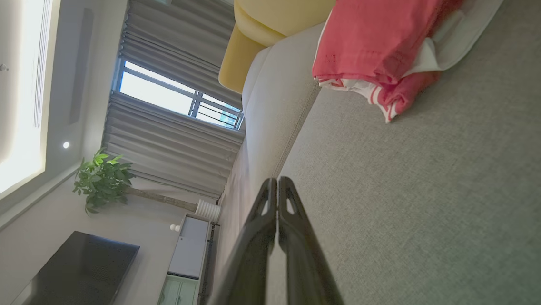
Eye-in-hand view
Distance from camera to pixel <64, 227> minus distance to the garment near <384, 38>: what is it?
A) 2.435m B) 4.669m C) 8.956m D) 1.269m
A)
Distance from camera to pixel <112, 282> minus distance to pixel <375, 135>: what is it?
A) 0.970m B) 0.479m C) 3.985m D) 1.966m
D)
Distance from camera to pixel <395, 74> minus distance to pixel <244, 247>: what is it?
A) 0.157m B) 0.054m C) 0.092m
C)
